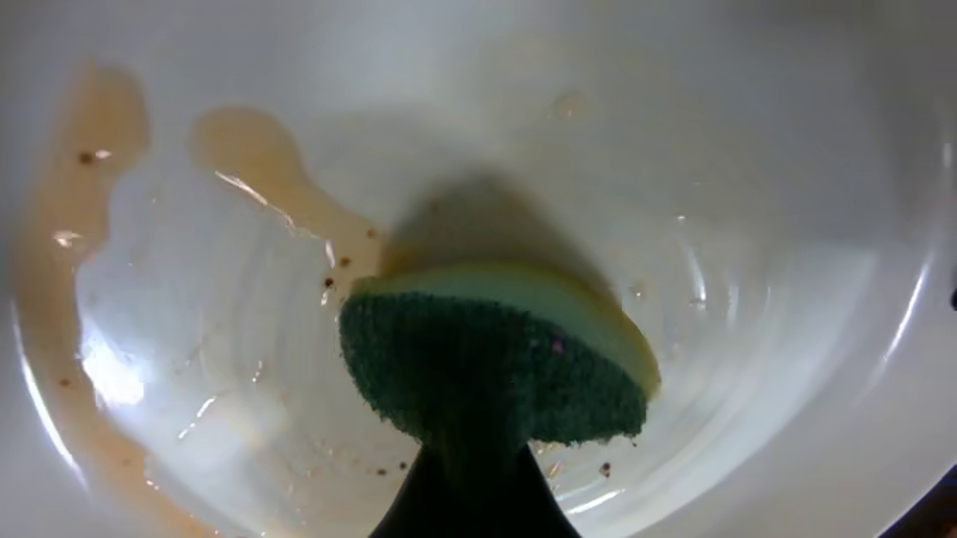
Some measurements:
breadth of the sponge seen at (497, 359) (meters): 0.031
